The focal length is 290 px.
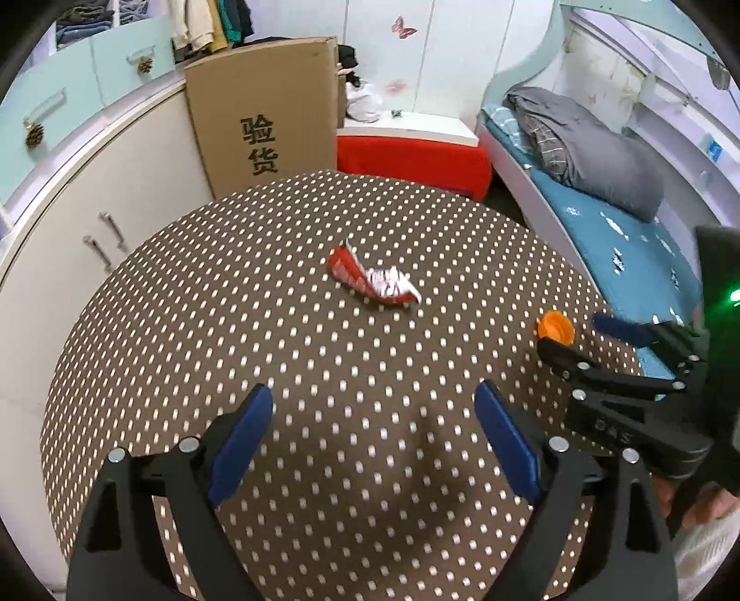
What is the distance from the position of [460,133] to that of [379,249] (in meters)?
1.29

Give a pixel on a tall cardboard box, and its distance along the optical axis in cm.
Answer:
[268,115], 65.2 cm

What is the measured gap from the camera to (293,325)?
183 millimetres

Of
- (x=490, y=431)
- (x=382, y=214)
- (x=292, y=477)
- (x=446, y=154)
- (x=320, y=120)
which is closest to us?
(x=490, y=431)

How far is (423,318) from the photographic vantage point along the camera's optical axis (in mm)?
193

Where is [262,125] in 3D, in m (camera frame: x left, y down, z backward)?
(0.331, -0.549, -0.677)

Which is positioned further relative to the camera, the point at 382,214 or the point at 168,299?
the point at 382,214

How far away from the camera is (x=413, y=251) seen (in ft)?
0.74

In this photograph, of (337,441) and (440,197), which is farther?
(440,197)

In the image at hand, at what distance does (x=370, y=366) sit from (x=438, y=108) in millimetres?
1600

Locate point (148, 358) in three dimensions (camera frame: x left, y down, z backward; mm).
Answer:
(163, 36, -158)

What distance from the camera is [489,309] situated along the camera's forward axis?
20.1 cm

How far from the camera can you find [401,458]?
5.63 inches

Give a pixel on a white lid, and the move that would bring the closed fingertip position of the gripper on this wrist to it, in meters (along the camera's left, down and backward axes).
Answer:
(420, 126), offset (-0.226, -0.892, -0.997)

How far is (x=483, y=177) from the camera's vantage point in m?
1.25

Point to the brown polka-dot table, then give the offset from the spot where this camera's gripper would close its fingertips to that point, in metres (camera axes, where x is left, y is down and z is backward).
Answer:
[231, 323], offset (0.097, -0.025, -0.049)

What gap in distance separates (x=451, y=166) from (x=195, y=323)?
1.34 m

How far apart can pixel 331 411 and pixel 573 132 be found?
4.435ft

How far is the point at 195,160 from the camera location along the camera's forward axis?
0.71 m

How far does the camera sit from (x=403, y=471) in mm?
139
